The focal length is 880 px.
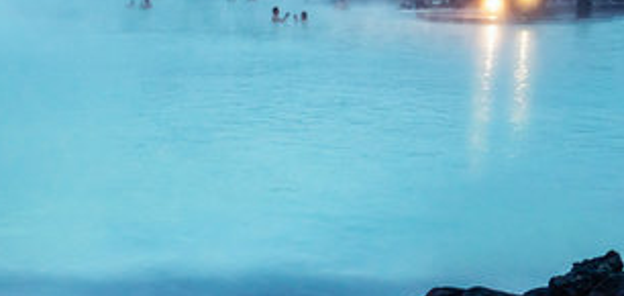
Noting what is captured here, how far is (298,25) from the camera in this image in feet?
83.7

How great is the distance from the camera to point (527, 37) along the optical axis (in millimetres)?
21363

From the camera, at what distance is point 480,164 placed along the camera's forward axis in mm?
8909

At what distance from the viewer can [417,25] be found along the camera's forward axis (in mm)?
24496

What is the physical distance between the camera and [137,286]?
5.26 meters

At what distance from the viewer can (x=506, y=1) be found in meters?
26.7

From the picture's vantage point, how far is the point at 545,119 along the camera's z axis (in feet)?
37.0

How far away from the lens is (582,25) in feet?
82.2

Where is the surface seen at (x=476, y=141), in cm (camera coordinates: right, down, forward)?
(179, -7, 994)

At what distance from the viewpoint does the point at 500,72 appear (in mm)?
15344
